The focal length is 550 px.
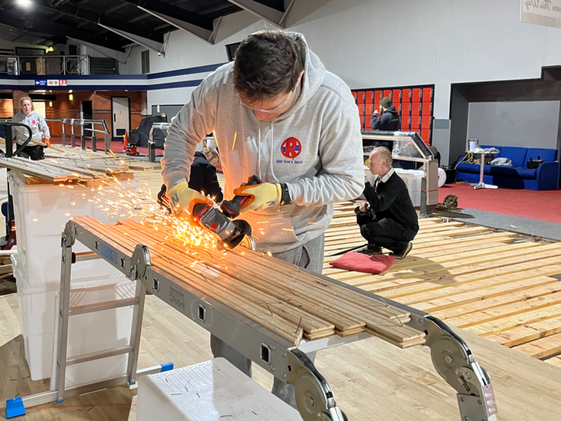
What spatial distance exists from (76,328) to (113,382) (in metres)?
0.34

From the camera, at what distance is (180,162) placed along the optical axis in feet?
6.75

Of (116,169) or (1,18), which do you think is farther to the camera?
(1,18)

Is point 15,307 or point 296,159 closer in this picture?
point 296,159

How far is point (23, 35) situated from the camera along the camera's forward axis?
27817mm

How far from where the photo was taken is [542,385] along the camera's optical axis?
2.72 m

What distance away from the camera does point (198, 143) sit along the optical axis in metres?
2.22

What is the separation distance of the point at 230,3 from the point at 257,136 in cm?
1712

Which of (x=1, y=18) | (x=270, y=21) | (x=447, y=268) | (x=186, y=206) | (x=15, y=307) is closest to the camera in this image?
(x=186, y=206)

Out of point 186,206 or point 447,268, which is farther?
point 447,268

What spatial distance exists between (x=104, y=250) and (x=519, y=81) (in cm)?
1024

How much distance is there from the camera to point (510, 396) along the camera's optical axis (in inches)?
102

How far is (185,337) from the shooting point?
10.6 ft

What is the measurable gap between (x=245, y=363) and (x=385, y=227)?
304cm

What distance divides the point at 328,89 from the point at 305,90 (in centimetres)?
12

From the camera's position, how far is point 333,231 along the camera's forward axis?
622cm

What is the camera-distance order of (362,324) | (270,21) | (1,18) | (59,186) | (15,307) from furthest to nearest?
(1,18), (270,21), (15,307), (59,186), (362,324)

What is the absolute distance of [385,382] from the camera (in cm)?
274

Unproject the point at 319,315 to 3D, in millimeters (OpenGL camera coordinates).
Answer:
(84, -230, -1209)

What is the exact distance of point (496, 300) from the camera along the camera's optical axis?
394cm

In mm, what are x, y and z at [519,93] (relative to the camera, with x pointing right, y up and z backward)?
(4575, 2230, -10731)

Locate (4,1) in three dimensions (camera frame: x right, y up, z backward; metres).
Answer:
(-10.43, 7.87, -20.24)

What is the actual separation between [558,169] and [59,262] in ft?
32.5
